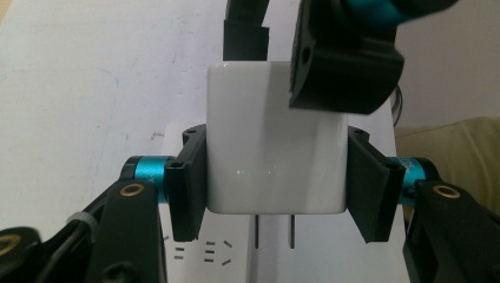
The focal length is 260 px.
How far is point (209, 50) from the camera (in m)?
0.301
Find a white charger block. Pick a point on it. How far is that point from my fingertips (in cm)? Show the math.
Where the fingertips would meet: at (271, 158), depth ≈ 11.4 cm
White charger block: at (276, 145), depth ≈ 8.8 cm
Ahead = object depth − fingertip depth = 8.8 − 11.4 = -2.6 cm
Right of the fingertips ≈ -0.1 cm
Down from the fingertips ≈ -0.6 cm
Straight-line distance = √(ahead² + right² + down²) = √((-2.6)² + (-0.1)² + (-0.6)²) = 2.7 cm
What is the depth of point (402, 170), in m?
0.070
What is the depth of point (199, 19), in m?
0.317
